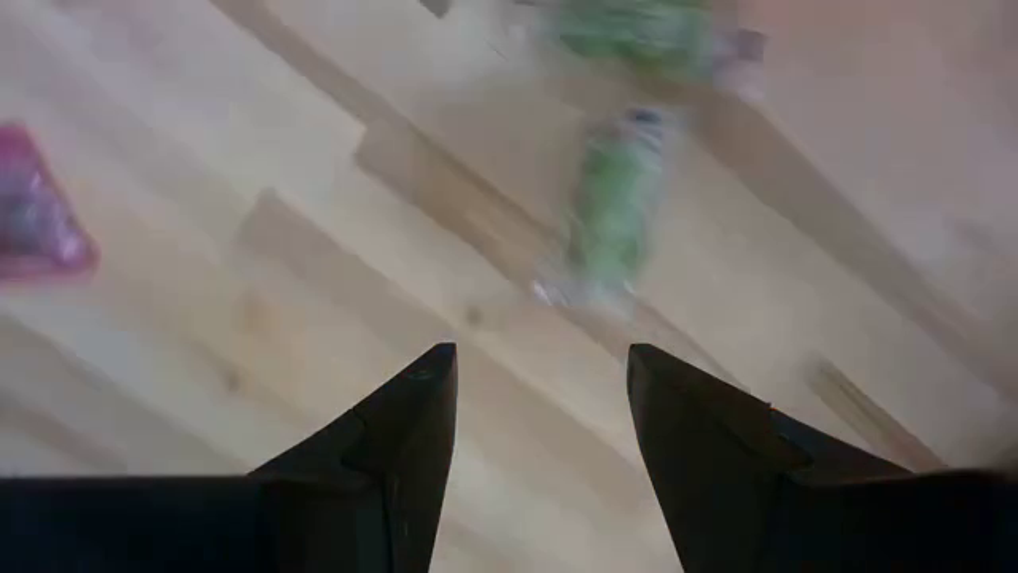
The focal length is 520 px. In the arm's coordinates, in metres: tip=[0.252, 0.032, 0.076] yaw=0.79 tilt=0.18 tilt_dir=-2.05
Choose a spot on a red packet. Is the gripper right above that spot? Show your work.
Red packet: pixel (48, 249)
Spot straight below the gripper: (578, 241)
Offset right in the picture ≈ -0.221 m
Offset up in the picture ≈ -0.012 m
Picture right, in the arm's axes = (cos(yaw), sin(yaw)) = (cos(0.79), sin(0.79)) = (0.704, 0.710)
Picture up, in the arm's axes = (-sin(yaw), cos(yaw)) = (-0.710, 0.704)
Move = offset right * picture right + offset up * picture up = -0.221 * (0.704, 0.710) + (-0.012) * (-0.710, 0.704) = (-0.147, -0.165) m
Goal = tip + move = (0.252, 0.032) + (-0.147, -0.165) = (0.105, -0.133) m
Length of the move = sqrt((-0.147)^2 + (-0.165)^2) = 0.221 m
Lined up (within 0.02 m)? 0.221 >= 0.02, so no
